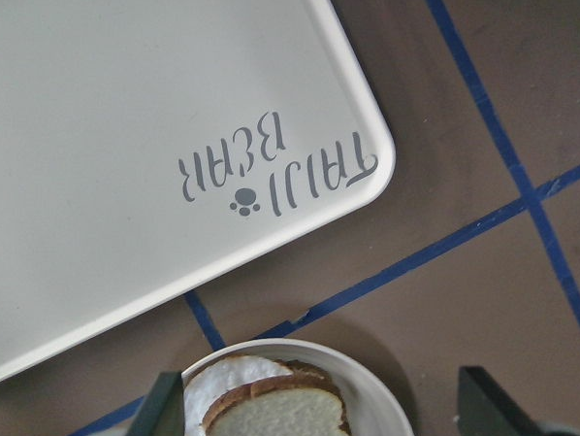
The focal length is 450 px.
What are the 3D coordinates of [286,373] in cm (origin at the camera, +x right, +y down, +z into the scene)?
(-0.2, 11.1, 32.2)

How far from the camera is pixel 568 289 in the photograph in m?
0.34

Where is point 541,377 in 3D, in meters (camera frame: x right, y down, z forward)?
(0.192, 0.121, 0.345)

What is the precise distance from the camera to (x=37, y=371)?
348mm

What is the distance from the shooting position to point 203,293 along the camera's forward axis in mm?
341

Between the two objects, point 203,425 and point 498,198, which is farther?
point 498,198

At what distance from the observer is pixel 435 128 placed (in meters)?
0.33

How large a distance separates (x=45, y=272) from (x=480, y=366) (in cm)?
34.0

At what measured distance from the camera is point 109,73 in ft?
1.07

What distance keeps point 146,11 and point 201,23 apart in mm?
40

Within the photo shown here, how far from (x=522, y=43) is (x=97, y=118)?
312 millimetres

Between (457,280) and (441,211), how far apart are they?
53 mm

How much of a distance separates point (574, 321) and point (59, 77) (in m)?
0.42

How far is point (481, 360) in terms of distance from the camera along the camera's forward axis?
13.56 inches

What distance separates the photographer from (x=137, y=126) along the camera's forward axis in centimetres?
32.8

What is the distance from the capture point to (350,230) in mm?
336

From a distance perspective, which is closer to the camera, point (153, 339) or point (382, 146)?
point (382, 146)

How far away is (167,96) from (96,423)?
0.26m

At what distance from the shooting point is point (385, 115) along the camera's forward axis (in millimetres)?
329

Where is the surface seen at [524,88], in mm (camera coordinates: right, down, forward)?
(169, -93, 327)
